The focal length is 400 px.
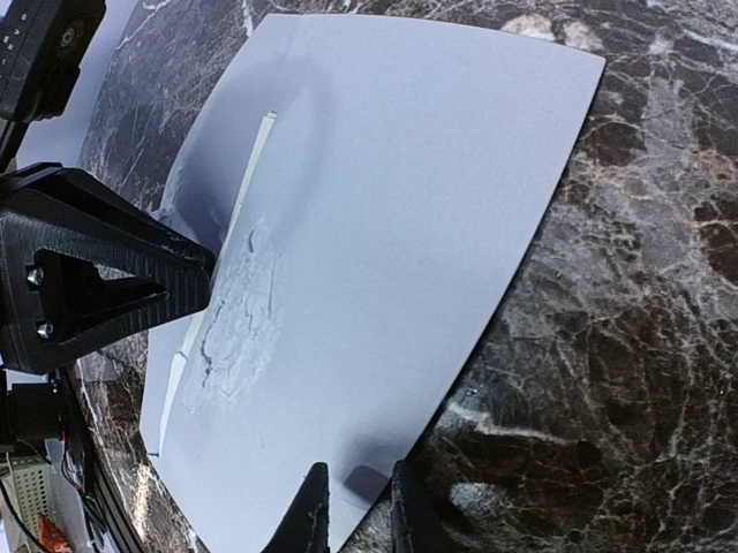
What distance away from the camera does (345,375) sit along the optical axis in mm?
103

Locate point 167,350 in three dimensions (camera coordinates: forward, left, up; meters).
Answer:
(0.171, 0.090, -0.035)

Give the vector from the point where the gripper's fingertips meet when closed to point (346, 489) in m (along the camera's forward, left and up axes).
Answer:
(0.008, 0.004, -0.008)

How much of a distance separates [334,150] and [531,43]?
0.063 m

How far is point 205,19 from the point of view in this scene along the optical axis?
7.78 inches

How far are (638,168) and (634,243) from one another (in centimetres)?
1.6

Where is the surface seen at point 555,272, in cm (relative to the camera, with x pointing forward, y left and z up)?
(7.7, -4.2, 0.1)

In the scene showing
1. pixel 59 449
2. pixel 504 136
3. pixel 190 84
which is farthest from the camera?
pixel 59 449

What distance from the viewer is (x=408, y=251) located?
0.096m

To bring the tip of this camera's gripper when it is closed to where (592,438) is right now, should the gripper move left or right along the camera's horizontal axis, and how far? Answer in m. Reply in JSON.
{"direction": "right", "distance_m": 0.049}

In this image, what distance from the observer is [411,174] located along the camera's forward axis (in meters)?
0.097

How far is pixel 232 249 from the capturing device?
140mm

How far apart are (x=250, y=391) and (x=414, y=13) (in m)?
0.134

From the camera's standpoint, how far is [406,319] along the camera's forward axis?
9.5 cm

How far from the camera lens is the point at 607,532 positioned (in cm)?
6.2

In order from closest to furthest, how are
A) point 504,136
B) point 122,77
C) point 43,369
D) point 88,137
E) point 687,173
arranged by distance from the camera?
point 687,173 → point 504,136 → point 43,369 → point 122,77 → point 88,137

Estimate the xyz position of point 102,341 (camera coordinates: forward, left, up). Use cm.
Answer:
(12.6, 9.6, -2.4)

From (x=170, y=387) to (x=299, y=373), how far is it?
0.304 feet

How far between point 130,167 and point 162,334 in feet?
0.454

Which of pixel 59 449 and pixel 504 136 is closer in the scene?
pixel 504 136

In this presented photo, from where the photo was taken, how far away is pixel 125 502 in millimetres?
229

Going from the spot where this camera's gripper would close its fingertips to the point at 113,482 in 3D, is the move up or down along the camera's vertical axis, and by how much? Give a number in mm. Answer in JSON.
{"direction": "down", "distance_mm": 111}

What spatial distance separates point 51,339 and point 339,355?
0.355ft

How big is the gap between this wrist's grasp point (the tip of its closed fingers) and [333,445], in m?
0.014

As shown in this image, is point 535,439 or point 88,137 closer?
point 535,439

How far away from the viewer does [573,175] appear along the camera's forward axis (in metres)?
0.075
